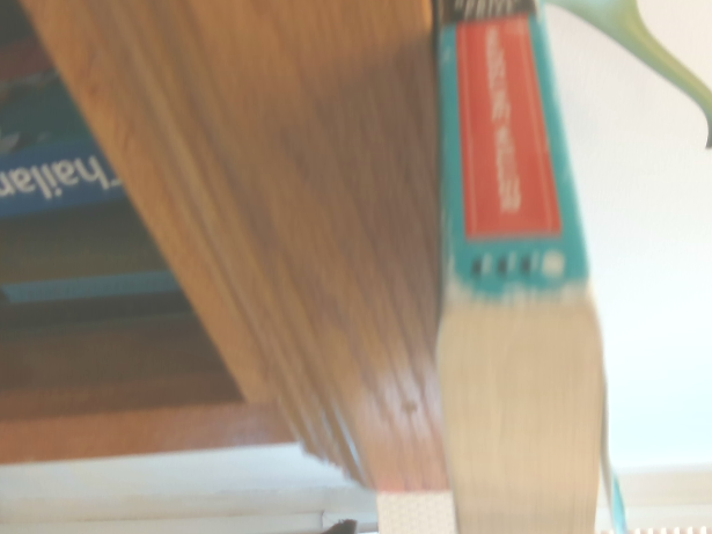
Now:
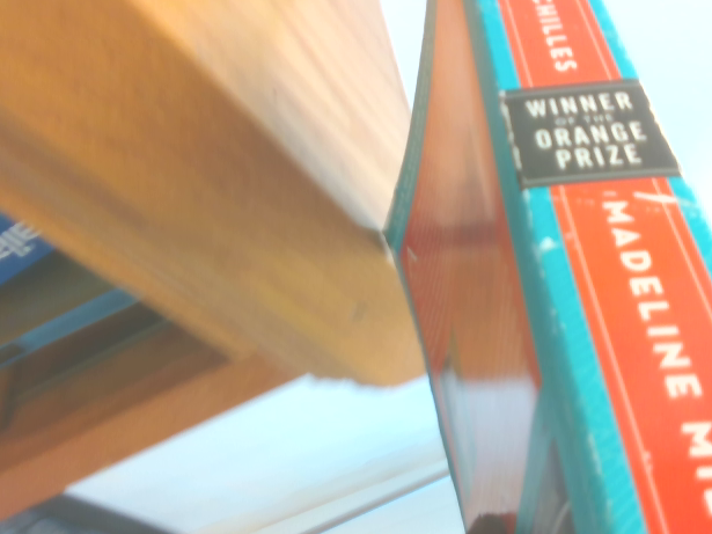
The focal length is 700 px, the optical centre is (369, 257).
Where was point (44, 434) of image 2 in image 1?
out of view
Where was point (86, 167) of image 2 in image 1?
[251, 188]
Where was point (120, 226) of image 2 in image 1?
[240, 252]
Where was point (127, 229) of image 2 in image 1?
[245, 258]
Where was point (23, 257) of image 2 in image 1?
[51, 204]
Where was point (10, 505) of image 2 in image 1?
out of view
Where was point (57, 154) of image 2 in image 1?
[231, 165]
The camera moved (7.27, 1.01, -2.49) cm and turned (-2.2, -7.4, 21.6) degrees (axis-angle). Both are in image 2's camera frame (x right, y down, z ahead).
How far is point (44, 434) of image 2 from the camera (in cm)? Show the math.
Same point in image 1: out of view, so can't triangulate
Depth ~ 37.6 cm
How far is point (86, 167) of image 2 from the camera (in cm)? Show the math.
Same point in image 1: (251, 188)
Lens distortion: small
Without the rotation = (251, 188) rotated by (2.2, 7.4, -21.6) degrees = (318, 194)
Parallax in x = 318 - 86 = 232 px
Pixels from centre = 318 - 369 = -51 px
Depth = (focal length * move right - pixels from centre * move ahead) / parallax = (700 * 7.27 - (-51) * (-2.49)) / 232 = (5089 - 126.99) / 232 = 4962.01 / 232 = 21.4 cm
